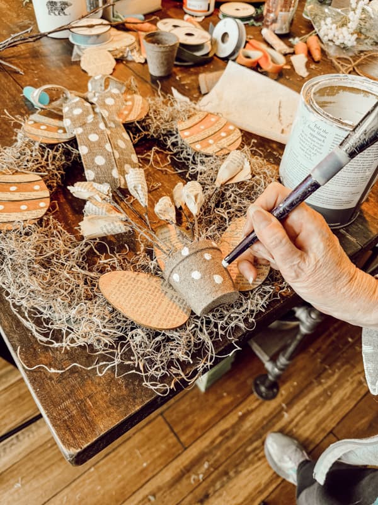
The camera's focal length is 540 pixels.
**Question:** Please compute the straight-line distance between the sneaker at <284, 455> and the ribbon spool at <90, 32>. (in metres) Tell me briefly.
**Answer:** 0.88m or so.

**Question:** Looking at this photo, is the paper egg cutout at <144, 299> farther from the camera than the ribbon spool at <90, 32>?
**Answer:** no

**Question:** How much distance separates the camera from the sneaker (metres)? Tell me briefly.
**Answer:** That's 1.04m.

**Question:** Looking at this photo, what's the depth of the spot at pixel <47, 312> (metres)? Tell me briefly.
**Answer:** It's roughly 0.66m from the lens.

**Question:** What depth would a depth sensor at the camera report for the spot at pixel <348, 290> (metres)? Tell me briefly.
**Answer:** 0.66m or so.

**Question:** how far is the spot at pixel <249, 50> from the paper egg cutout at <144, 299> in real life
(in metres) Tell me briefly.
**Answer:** That's roughly 0.62m.

